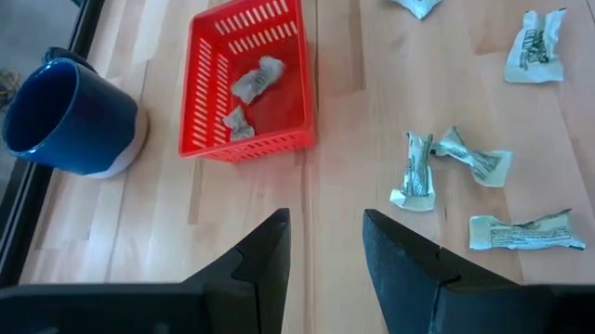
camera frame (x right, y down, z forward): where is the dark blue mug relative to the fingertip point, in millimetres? [-212, -61, 160]
